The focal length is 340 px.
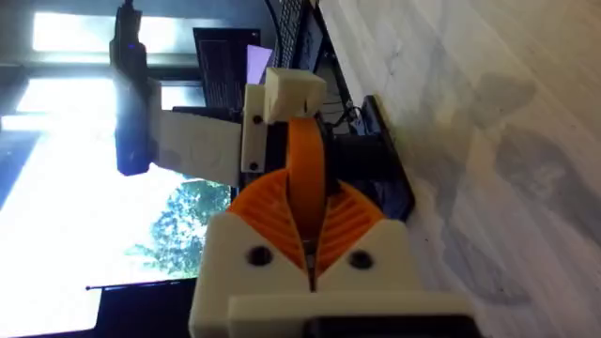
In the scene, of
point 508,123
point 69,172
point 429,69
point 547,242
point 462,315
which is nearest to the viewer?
point 462,315

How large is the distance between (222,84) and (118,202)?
180.9 cm

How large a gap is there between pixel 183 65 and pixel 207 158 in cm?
333.0

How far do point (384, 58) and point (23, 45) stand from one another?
385.2cm

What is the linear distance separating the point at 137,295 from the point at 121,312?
98 millimetres

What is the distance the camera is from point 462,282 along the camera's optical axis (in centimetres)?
31.5

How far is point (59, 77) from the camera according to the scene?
10.601 feet

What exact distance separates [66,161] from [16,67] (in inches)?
40.68

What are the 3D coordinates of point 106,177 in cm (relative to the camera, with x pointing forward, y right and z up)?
(315.7, -182.2, -12.7)

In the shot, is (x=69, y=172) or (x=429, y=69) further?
(x=69, y=172)

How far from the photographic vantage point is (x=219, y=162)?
1.026ft

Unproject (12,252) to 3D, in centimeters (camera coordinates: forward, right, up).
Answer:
(268.2, -228.4, -68.9)

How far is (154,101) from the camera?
31.5 cm

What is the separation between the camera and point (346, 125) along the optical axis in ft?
2.05

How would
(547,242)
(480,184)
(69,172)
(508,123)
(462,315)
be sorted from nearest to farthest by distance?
(462,315), (547,242), (508,123), (480,184), (69,172)

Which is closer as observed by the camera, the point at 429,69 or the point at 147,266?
the point at 429,69

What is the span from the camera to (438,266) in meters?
0.35

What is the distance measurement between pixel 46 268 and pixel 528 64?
339.6cm

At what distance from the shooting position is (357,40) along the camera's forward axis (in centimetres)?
58.1

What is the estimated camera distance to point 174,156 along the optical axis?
12.66 inches

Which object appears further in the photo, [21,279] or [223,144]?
[21,279]

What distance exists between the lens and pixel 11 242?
2.71 metres

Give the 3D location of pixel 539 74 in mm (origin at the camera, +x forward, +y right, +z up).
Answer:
(227, 155, 59)
